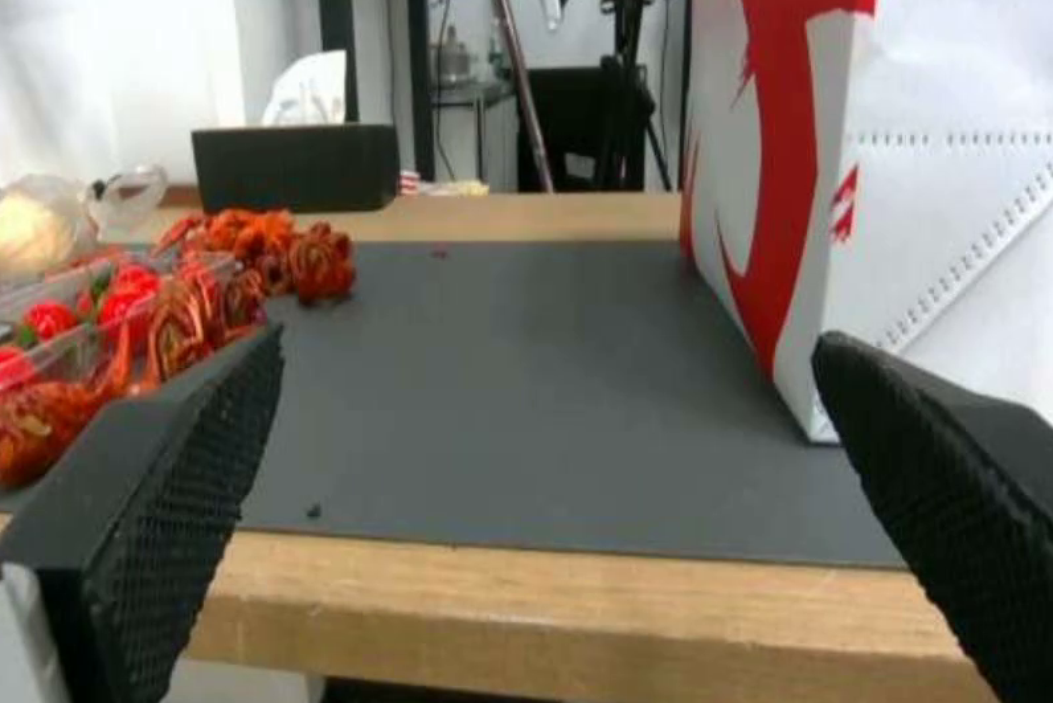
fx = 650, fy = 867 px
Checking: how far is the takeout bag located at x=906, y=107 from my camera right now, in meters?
About 0.239 meters

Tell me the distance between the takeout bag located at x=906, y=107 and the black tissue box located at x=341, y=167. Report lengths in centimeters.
About 62.9 centimeters

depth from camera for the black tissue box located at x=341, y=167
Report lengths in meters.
About 0.767 meters

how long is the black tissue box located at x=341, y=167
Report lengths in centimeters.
About 24.1 centimeters

